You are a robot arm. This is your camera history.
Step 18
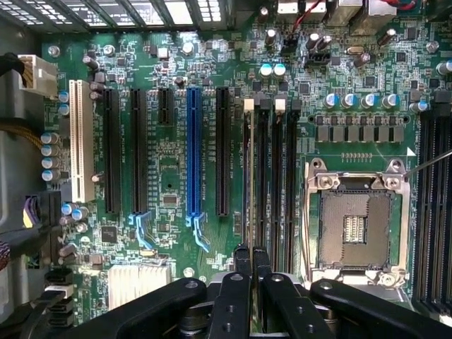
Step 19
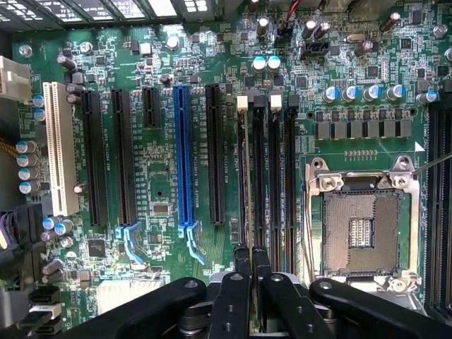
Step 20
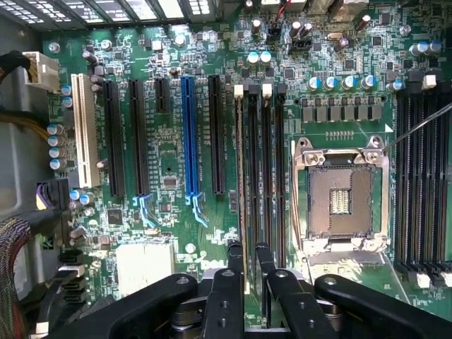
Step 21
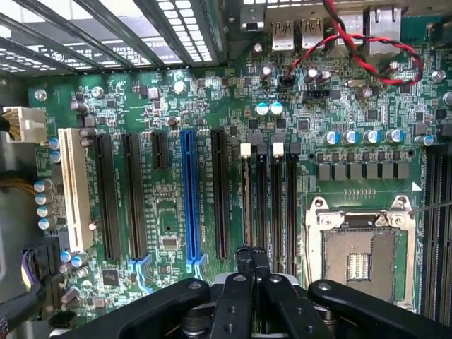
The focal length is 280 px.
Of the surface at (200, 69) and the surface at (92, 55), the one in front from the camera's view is the surface at (92, 55).
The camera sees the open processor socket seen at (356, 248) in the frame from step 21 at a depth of 192 mm.
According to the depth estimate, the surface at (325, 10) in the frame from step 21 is 151 mm from the camera.
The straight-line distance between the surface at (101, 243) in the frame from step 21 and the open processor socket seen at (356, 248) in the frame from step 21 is 185 mm.
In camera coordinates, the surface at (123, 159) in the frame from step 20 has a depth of 221 mm.
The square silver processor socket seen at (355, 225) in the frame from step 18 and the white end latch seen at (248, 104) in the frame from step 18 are 115 mm apart.
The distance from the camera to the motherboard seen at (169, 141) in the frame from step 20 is 221 mm.
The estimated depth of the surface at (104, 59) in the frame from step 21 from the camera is 169 mm.
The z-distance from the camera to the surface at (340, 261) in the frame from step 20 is 217 mm.
